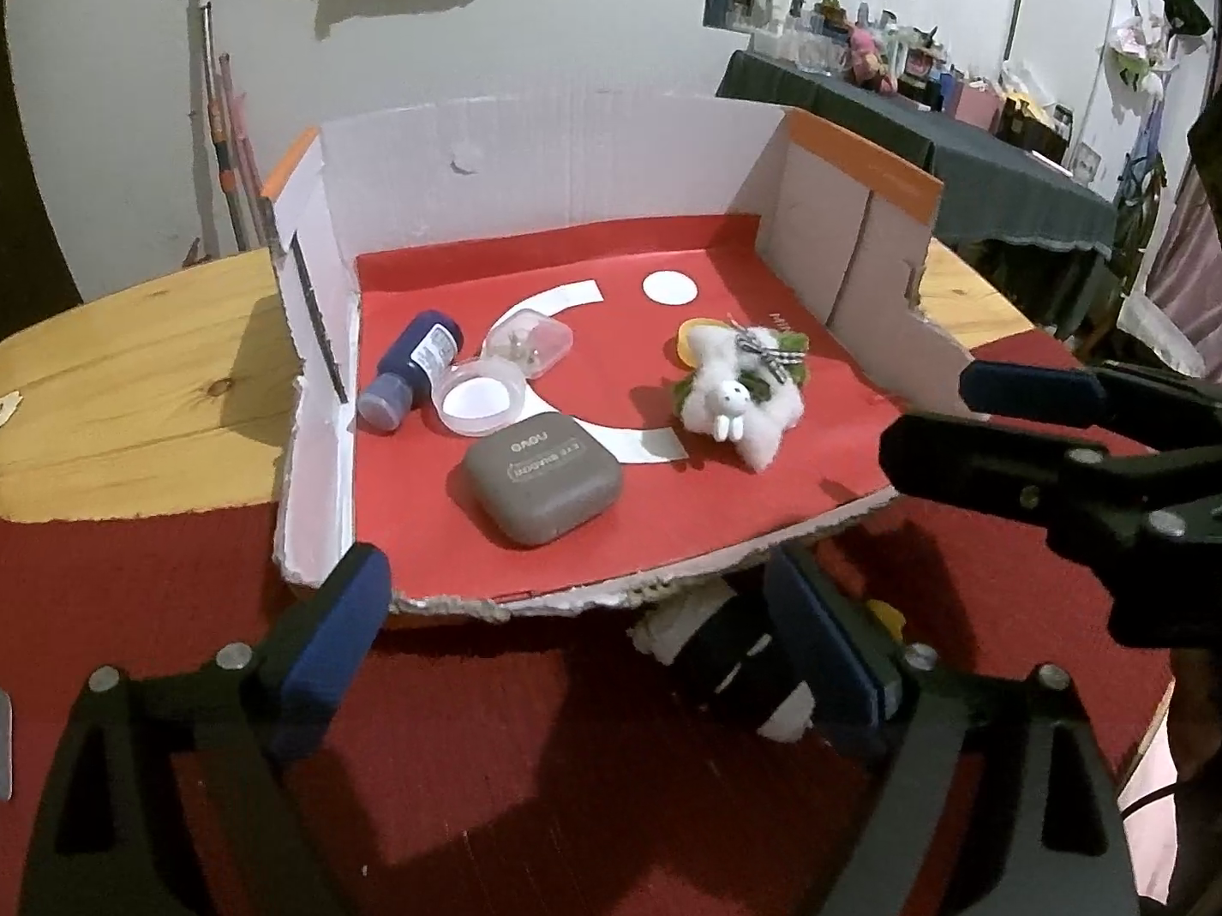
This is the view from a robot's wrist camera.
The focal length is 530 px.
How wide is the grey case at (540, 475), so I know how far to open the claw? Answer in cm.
5
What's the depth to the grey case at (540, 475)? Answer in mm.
177
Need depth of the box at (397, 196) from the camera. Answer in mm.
253
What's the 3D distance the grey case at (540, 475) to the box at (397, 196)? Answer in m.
0.18
